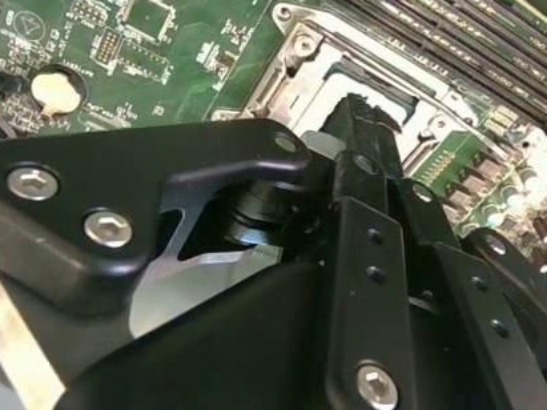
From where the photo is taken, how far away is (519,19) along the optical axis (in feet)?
0.637

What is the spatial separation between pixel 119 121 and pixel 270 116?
70 millimetres

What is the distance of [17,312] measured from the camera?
6.9cm

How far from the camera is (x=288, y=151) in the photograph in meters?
0.109

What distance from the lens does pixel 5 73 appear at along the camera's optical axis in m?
0.229

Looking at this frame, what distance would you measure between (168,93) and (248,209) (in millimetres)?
137

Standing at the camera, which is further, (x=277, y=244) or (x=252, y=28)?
(x=252, y=28)

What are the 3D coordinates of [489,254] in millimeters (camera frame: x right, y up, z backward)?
(46, -11, -111)

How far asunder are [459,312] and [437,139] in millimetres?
158

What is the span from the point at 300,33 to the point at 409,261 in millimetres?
126

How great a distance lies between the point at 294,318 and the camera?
0.078 metres

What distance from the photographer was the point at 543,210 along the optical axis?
0.256 meters

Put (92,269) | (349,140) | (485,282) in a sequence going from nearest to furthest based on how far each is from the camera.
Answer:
(92,269)
(485,282)
(349,140)

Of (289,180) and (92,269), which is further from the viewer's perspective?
(289,180)

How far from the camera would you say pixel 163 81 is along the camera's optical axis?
0.743ft

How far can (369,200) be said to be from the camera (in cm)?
10.8

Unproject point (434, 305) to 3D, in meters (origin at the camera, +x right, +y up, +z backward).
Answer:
(0.028, -0.018, -0.093)

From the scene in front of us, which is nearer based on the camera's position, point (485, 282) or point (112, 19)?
point (485, 282)

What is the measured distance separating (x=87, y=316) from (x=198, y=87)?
0.550 feet

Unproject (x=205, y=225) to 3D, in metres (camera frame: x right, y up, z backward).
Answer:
(-0.013, -0.004, -0.108)

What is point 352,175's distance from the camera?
0.113 meters

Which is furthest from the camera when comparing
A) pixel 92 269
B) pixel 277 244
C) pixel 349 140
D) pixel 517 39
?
pixel 517 39
